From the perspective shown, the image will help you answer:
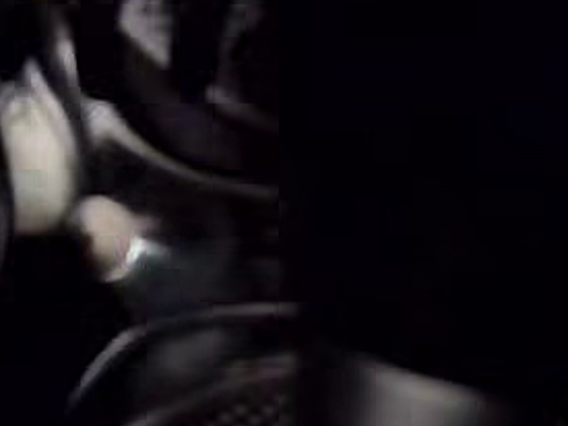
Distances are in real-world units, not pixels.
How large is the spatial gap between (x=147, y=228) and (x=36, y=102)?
0.089ft

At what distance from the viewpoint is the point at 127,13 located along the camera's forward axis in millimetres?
90

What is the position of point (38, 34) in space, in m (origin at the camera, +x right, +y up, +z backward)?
(-0.038, 0.028, -0.091)

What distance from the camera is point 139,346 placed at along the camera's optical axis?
104 millimetres

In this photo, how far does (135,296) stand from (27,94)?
0.124 feet

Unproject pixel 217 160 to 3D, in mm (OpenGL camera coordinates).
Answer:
(-10, 8, -94)

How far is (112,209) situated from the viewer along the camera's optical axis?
0.329 ft

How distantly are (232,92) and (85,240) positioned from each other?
0.04 meters

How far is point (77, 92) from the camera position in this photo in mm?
94

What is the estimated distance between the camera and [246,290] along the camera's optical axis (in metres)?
0.10

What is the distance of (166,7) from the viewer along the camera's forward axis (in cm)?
9.1

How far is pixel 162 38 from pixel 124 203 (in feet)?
0.09

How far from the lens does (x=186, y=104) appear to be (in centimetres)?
9.4

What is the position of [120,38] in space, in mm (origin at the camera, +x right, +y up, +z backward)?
(-24, 26, -90)

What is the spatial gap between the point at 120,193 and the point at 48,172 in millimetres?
12

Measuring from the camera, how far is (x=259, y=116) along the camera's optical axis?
0.300 ft

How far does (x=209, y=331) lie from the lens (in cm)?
10.5
